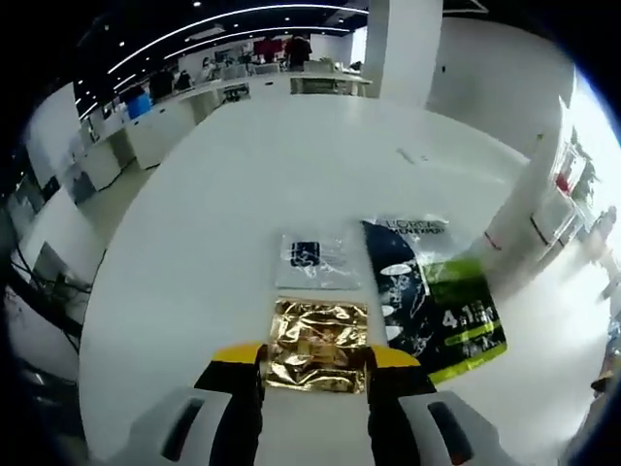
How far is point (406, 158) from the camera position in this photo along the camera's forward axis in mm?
289

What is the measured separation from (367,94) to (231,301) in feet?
9.174

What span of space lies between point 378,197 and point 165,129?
251.4cm

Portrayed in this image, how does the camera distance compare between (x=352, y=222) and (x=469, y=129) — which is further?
(x=469, y=129)

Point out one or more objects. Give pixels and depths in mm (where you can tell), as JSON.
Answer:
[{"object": "round white table", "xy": [213, 194], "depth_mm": 218}, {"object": "larger glossy black-and-green pouch", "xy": [433, 296], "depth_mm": 143}, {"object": "dark blue label", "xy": [313, 260], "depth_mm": 165}, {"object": "red band", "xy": [562, 183]}, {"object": "crinkled gold foil sachet", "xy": [317, 346], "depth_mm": 122}]

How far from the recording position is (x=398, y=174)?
0.254 m

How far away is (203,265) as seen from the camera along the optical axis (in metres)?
0.160

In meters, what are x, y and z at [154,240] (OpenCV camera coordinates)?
(-0.181, -0.016, 0.175)

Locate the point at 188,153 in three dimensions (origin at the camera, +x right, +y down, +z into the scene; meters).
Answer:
(-0.247, -0.192, 0.302)

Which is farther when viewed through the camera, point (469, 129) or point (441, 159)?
point (469, 129)

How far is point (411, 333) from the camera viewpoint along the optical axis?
5.01 inches

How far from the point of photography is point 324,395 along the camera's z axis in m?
0.106

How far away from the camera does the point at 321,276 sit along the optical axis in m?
0.157

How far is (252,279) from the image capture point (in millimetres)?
154

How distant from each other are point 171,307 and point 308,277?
11.9 cm

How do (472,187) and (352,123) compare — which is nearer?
(472,187)

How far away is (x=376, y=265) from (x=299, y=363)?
0.095 meters

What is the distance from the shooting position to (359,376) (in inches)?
4.36
